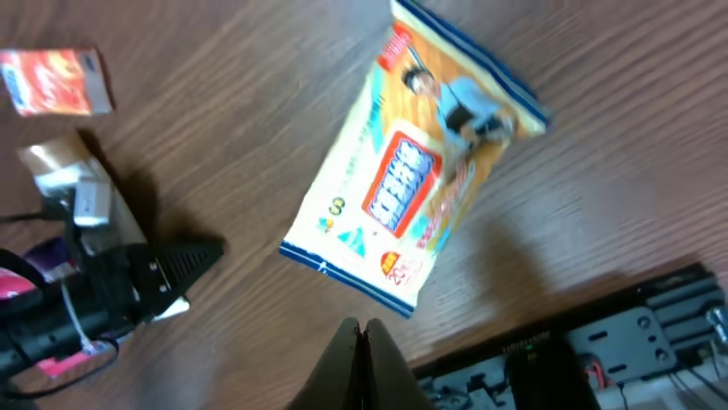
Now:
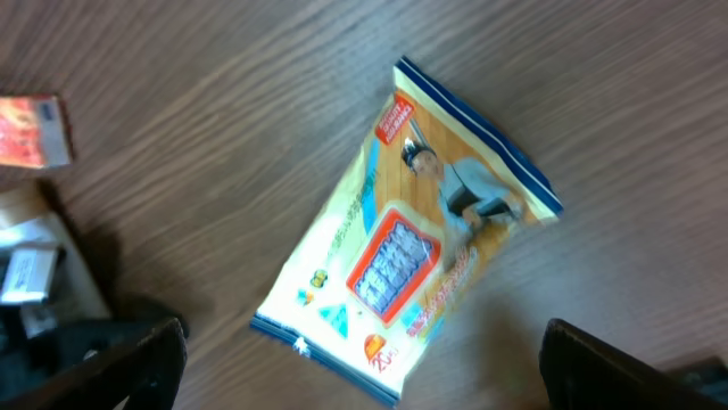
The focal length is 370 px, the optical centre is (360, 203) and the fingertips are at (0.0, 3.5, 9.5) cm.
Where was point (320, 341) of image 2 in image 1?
[340, 264]
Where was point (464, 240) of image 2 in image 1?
[463, 156]
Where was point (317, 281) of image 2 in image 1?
[336, 209]
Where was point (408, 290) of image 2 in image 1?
[416, 203]
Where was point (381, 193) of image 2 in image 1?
[387, 116]
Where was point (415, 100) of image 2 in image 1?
[411, 28]
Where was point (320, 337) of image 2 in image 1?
[340, 261]
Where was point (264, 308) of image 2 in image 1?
[289, 236]
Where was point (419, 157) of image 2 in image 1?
[417, 79]
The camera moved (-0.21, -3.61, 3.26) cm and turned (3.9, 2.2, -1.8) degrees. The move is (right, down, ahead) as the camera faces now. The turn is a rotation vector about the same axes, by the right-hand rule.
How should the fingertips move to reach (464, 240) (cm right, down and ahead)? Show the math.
Same point in image 1: (463, 156)
Lens distortion: small
Corrected for the turn = (463, 156) rotated by (-3.9, -2.2, 1.8) degrees = (448, 185)
Disparity in y = 185 - 240 = -55 px
Pixels from centre = 185 - 203 = -18 px
Depth = (focal length · move down - pixels from centre · move ahead) / disparity = (370 · (-3.61) - (-18) · 3.26) / (-55) = (-1335.7 - (-58.68)) / (-55) = -1277.02 / (-55) = 23.2 cm
Right of the camera = (x - centre x) · depth / focal length = (464 - 360) · 23.2 / 370 = 6.5 cm
Down from the camera = (y - centre y) · depth / focal length = (240 - 203) · 23.2 / 370 = 2.3 cm
Offset = (right, down, depth) - fingertips = (6.5, 2.3, 23.2) - (0.0, 3.5, 9.5) = (6.5, -1.2, 13.7) cm
Would the fingertips close on that exact spot? no
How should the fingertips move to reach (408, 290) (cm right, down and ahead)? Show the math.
Same point in image 1: (416, 203)
Lens distortion: small
Corrected for the turn = (416, 203) rotated by (-3.9, -2.2, 1.8) degrees = (401, 230)
Disparity in y = 230 - 290 = -60 px
Pixels from centre = 230 - 203 = 27 px
Depth = (focal length · move down - pixels from centre · move ahead) / disparity = (370 · (-3.61) - 27 · 3.26) / (-60) = (-1335.7 - 88.02) / (-60) = -1423.72 / (-60) = 23.7 cm
Right of the camera = (x - centre x) · depth / focal length = (408 - 360) · 23.7 / 370 = 3.1 cm
Down from the camera = (y - centre y) · depth / focal length = (290 - 203) · 23.7 / 370 = 5.6 cm
Offset = (right, down, depth) - fingertips = (3.1, 5.6, 23.7) - (0.0, 3.5, 9.5) = (3.1, 2.1, 14.2) cm
Would the fingertips close on that exact spot? no
